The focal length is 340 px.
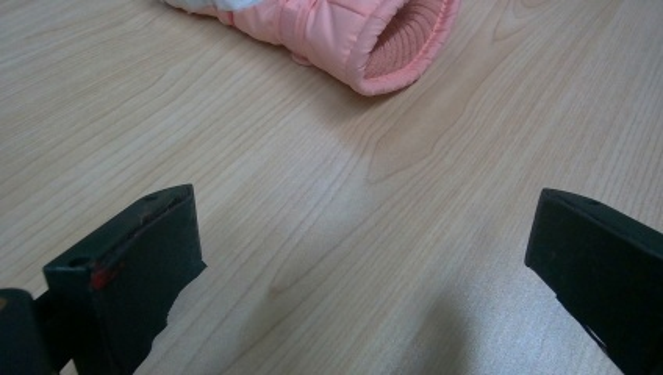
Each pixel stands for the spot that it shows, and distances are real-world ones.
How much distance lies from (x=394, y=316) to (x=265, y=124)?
4.11 inches

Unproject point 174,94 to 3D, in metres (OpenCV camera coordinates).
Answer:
(-0.082, -0.049, 0.177)

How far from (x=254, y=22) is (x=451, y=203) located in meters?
0.140

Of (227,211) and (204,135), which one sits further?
(204,135)

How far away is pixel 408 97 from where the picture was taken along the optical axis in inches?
6.80

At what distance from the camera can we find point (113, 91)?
0.179 metres

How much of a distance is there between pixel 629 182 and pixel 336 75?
0.135m

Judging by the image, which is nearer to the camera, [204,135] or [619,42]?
[204,135]

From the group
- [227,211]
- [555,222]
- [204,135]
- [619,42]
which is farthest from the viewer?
[619,42]

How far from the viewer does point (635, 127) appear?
0.525ft

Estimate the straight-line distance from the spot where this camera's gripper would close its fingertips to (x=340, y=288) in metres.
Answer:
0.030

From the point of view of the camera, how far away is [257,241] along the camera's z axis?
13.1 cm

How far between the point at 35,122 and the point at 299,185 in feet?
0.457

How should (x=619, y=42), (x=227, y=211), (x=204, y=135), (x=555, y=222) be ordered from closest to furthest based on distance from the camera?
1. (x=555, y=222)
2. (x=227, y=211)
3. (x=204, y=135)
4. (x=619, y=42)

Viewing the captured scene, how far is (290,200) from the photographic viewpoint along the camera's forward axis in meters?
0.141

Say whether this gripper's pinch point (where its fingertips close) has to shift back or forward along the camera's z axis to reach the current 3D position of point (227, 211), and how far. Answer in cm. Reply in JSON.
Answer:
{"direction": "forward", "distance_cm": 2.5}

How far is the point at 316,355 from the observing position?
109 mm

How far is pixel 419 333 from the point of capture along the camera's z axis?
11.2 centimetres

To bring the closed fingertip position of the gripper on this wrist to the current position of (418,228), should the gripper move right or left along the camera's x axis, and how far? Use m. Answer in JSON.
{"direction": "right", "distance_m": 0.024}

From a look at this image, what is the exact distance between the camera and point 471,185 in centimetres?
14.4

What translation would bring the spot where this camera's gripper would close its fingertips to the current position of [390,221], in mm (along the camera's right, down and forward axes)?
(14, 6, 22)

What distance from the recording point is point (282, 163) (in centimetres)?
15.1

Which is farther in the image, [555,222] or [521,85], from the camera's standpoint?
[521,85]

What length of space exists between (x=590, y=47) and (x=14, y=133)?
30.9cm

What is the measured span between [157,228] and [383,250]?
8.1cm

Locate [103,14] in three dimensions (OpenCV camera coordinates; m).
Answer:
(-0.149, -0.113, 0.220)

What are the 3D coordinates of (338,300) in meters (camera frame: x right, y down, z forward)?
(0.002, 0.039, 0.118)
